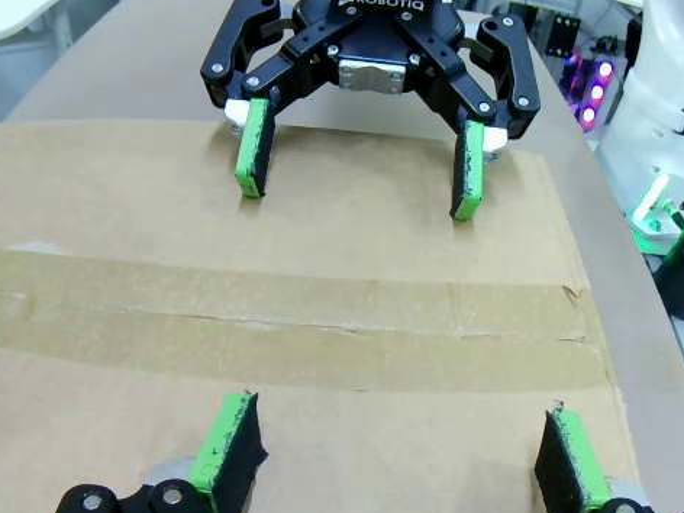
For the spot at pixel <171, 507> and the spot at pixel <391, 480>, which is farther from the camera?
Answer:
The spot at pixel <391, 480>
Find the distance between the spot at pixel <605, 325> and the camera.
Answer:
~32.1 cm
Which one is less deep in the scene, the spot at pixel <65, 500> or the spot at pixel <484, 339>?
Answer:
The spot at pixel <65, 500>
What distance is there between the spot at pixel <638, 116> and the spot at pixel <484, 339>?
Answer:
~48.0 cm
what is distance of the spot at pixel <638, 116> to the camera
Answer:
~51.8 cm
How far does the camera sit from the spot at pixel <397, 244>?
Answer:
~21.2 cm
